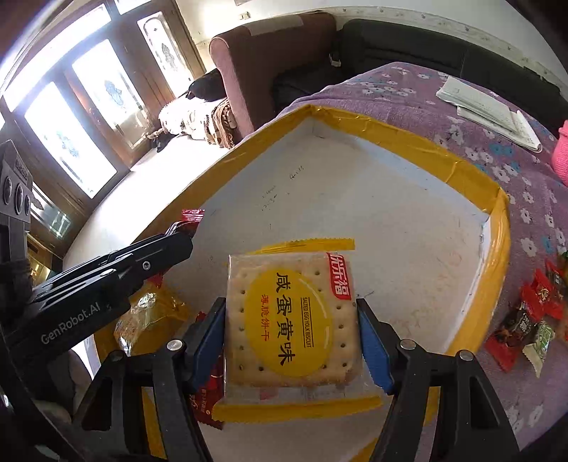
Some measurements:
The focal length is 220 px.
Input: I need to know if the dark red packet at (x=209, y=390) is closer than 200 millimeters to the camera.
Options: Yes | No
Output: Yes
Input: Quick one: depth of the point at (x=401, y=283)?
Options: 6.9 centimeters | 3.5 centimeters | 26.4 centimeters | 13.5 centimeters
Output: 13.5 centimeters
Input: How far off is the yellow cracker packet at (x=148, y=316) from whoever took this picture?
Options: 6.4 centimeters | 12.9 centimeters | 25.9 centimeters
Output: 12.9 centimeters
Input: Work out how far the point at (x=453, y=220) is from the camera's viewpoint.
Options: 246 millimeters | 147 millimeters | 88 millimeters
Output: 147 millimeters
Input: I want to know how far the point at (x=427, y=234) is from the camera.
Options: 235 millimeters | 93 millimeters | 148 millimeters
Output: 148 millimeters
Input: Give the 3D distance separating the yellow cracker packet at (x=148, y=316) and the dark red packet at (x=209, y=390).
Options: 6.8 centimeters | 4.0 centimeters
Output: 6.8 centimeters
